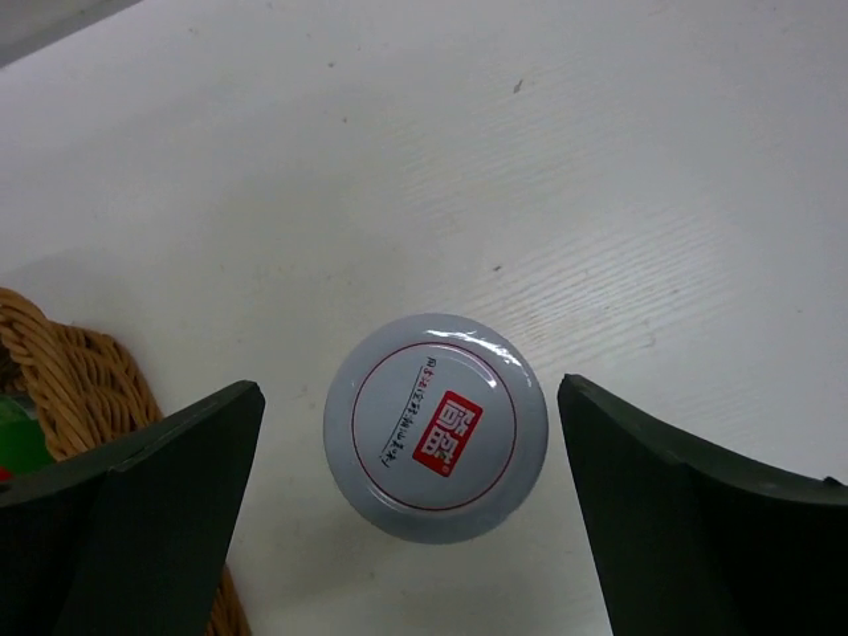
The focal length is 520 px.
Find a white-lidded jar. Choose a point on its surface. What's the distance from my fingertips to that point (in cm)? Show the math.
Where the fingertips would meet: pixel (408, 390), depth ≈ 14.9 cm
White-lidded jar: pixel (437, 414), depth ≈ 14.0 cm
Ahead = object depth - fingertip depth = 14.0 - 14.9 = -0.9 cm
Right of the fingertips ≈ 0.8 cm
Down from the fingertips ≈ 0.5 cm
Straight-line distance = sqrt(ahead^2 + right^2 + down^2) = sqrt((-0.9)^2 + 0.8^2 + 0.5^2) = 1.3 cm
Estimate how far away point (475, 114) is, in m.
0.252
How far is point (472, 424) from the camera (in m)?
0.138
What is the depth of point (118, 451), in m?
0.093
